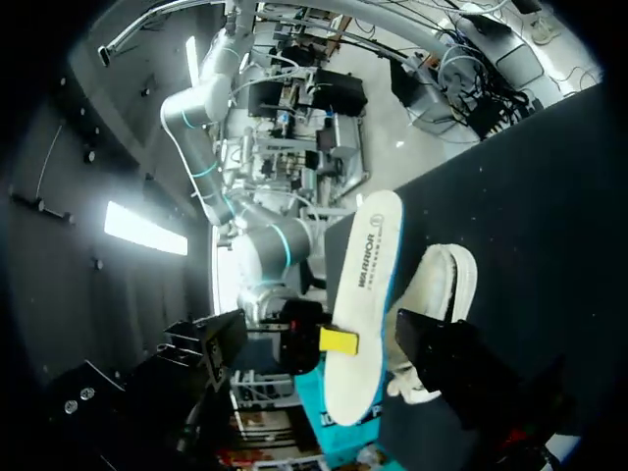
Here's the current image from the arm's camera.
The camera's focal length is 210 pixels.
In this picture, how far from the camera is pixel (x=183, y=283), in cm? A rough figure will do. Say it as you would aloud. three hundred ninety-nine centimetres
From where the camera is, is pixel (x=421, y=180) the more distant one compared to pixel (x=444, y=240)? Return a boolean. true
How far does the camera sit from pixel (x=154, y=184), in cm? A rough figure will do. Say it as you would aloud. two hundred forty-seven centimetres
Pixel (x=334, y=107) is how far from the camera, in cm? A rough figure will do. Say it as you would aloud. one hundred eighty-seven centimetres
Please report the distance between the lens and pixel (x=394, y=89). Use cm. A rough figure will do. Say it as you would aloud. seventy-one centimetres
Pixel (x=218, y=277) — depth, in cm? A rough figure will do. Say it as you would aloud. four hundred sixty-seven centimetres
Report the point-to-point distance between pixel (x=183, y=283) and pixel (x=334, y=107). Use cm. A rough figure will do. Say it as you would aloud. four hundred fifty-eight centimetres
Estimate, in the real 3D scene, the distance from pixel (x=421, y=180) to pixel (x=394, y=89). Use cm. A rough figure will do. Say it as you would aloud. seventy-two centimetres
